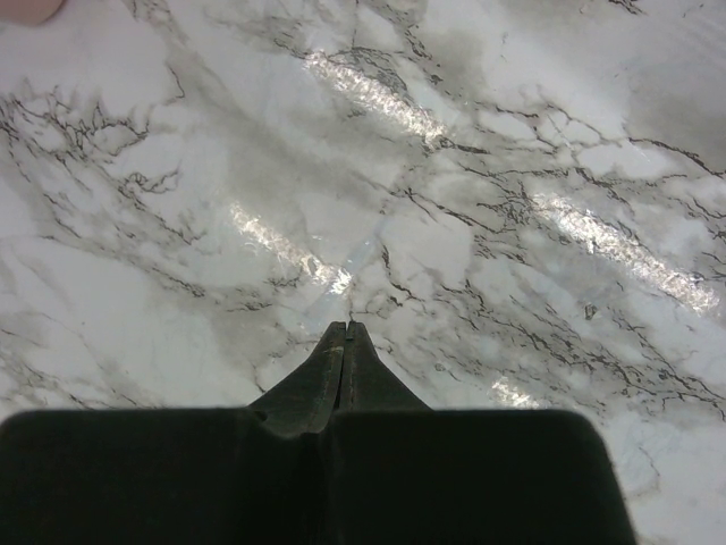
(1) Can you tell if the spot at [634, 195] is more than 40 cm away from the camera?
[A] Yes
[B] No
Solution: B
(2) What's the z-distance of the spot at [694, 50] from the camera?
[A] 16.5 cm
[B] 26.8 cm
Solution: A
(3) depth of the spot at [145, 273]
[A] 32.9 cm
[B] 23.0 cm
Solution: B
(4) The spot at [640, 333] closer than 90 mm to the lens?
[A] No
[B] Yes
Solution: A
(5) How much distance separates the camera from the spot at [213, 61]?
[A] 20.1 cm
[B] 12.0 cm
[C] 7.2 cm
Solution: A
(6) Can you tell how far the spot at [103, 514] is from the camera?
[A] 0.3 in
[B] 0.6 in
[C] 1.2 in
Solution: C
